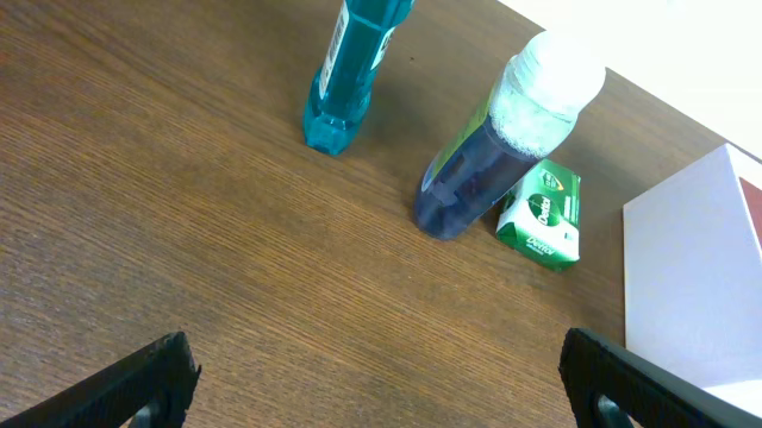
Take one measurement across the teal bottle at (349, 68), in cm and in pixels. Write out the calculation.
Physical size ≈ 3.0 cm
Opposite edges: (325, 57), (374, 79)
Size in the image = sqrt((374 - 325)^2 + (79 - 57)^2) = 54 px
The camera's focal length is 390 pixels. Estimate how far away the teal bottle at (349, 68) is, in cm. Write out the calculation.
Depth = focal length * physical size / size in the image = 390 * 3.0 / 54 = 21.7 cm
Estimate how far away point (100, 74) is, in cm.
23.1
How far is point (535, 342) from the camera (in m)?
0.247
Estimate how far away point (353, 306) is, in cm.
21.4
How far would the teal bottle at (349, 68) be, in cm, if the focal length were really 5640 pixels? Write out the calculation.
Depth = focal length * physical size / size in the image = 5640 * 3.0 / 54 = 313.3 cm
